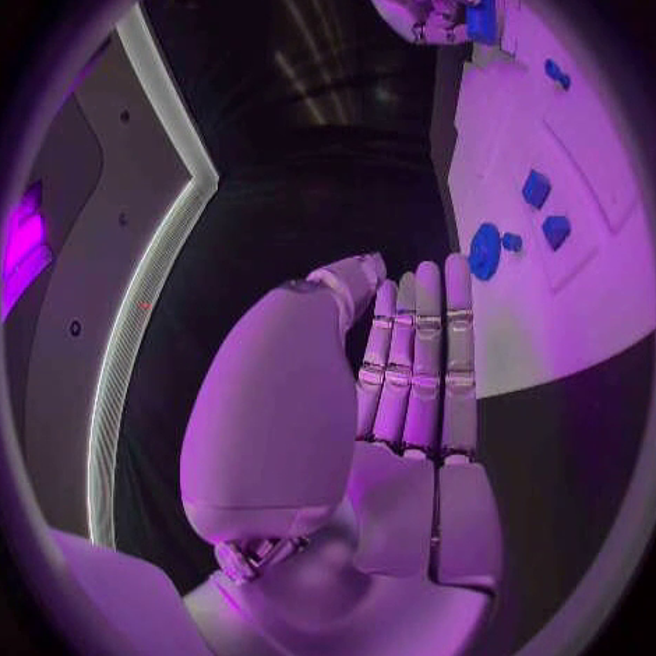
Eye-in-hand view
> Does pixel <321, 235> or pixel <270, 168> sit farther from the camera?
Pixel <270, 168>
> Estimate the real-world distance between pixel <200, 150> and pixel <200, 221>.
74 cm
> distance from camera to pixel <212, 144>?
137 cm
> In terms of distance from the camera, by what margin does pixel <200, 221> exceed pixel <462, 143>?
104 cm
> Okay, pixel <177, 228> versus pixel <200, 150>: which one's closer to the camera?
Pixel <177, 228>
> What's the spatial distance between pixel <462, 143> and pixel <270, 168>?
158 cm
